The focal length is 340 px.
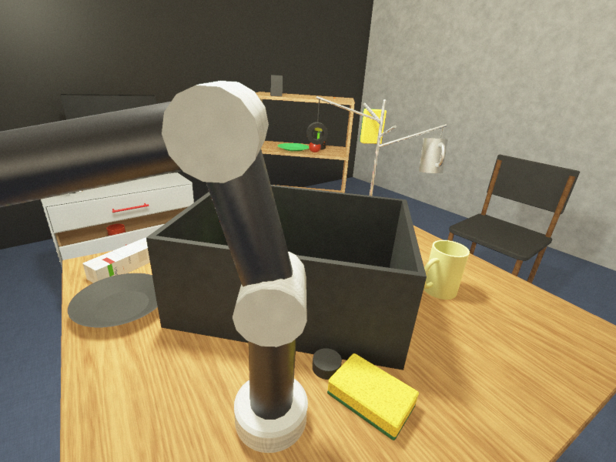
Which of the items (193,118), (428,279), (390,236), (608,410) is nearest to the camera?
(193,118)

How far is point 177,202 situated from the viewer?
1828 mm

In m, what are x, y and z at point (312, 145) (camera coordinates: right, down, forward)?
(0.023, -0.463, 1.819)

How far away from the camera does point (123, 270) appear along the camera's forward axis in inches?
27.35

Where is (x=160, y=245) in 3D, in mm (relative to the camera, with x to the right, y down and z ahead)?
(-217, 21, 496)

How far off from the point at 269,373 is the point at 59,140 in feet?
0.929

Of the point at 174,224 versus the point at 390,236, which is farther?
the point at 390,236

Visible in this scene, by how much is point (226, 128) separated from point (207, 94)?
0.083 ft

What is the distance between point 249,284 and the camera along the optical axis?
1.033 ft

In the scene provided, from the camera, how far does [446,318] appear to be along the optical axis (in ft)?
2.076

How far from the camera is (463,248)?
2.248 feet

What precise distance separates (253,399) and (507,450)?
0.316 meters

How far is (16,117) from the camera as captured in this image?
7.062 ft

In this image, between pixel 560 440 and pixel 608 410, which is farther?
pixel 608 410

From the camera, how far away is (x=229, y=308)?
52.4 centimetres

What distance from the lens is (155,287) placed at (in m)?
0.533

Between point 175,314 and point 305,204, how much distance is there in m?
0.346
